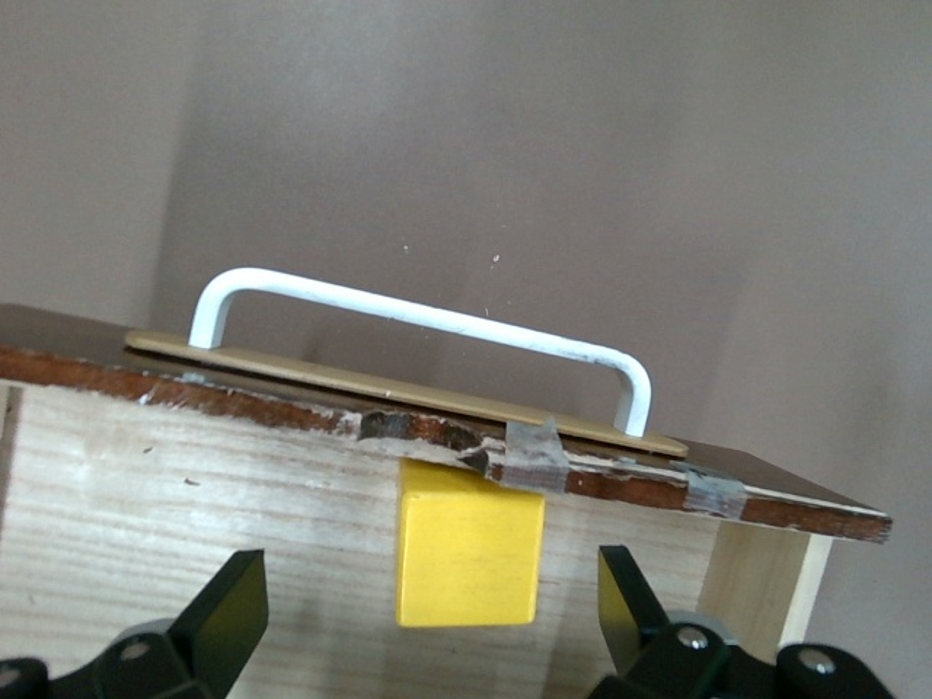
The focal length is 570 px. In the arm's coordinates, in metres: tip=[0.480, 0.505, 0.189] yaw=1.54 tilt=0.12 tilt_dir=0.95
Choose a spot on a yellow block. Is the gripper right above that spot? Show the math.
Yellow block: at (471, 532)
Going straight down, the gripper lands at: (429, 520)
Error right in the picture ≈ 0.013 m
Error up in the picture ≈ -0.006 m
Picture right, in the arm's axes = (cos(yaw), sin(yaw)) = (cos(1.54), sin(1.54)) = (0.031, 1.000)
Picture up, in the arm's axes = (-sin(yaw), cos(yaw)) = (-1.000, 0.031)
Move = error right · picture right + error up · picture up = 0.013 · (0.031, 1.000) + (-0.006) · (-1.000, 0.031) = (0.006, 0.013) m
New position = tip + move = (0.480, 0.505) + (0.006, 0.013) = (0.486, 0.518) m
Length of the move = √(0.006² + 0.013²) = 0.014 m
Lined up (within 0.02 m)? 0.014 < 0.02, so yes
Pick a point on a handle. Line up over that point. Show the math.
Handle: at (208, 324)
Going straight down, the gripper lands at: (429, 520)
Error right in the picture ≈ -0.072 m
Error up in the picture ≈ 0.065 m
Picture right, in the arm's axes = (cos(yaw), sin(yaw)) = (cos(1.54), sin(1.54)) = (0.031, 1.000)
Picture up, in the arm's axes = (-sin(yaw), cos(yaw)) = (-1.000, 0.031)
Move = error right · picture right + error up · picture up = -0.072 · (0.031, 1.000) + 0.065 · (-1.000, 0.031) = (-0.067, -0.070) m
New position = tip + move = (0.480, 0.505) + (-0.067, -0.070) = (0.413, 0.435) m
Length of the move = √((-0.067)² + (-0.070)²) = 0.097 m
Lined up before moving (within 0.02 m)? 0.097 ≥ 0.02, so no
